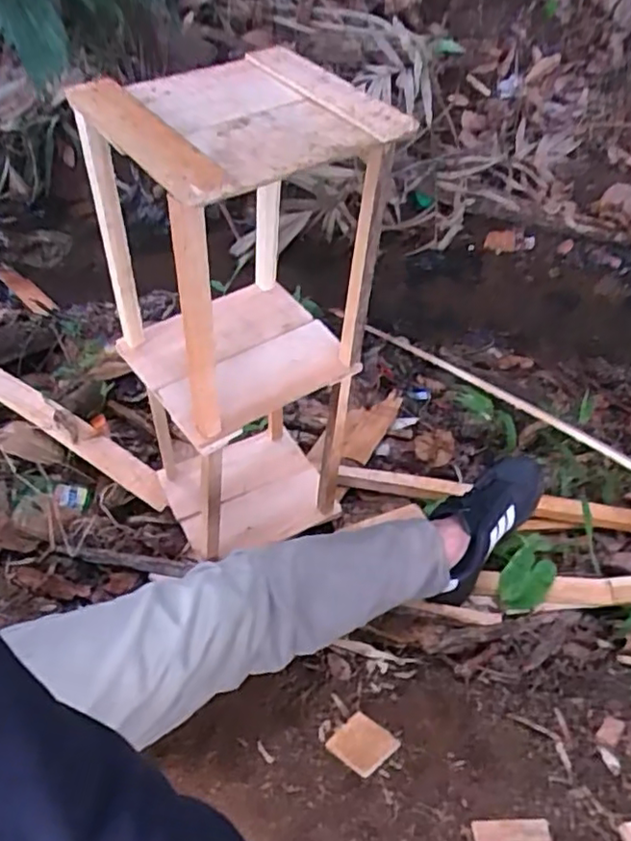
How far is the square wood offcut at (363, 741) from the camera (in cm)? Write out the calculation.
Edges: (339, 726), (383, 763)
Actual span ≈ 6.3 cm
Span in pixels = √((383 − 339)² + (763 − 726)²) = 57 px
Focal length ≈ 630 px
Depth = focal length × actual span / span in pixels = 630 × 6.3 / 57 = 69.6 cm
